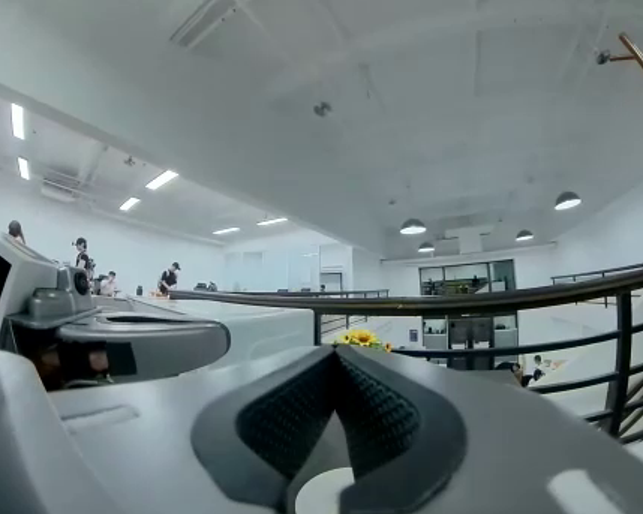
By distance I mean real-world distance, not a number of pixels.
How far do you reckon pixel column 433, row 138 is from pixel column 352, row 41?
About 2.03 m

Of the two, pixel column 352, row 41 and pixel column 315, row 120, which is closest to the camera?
Pixel column 352, row 41

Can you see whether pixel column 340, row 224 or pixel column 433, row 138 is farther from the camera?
Pixel column 340, row 224

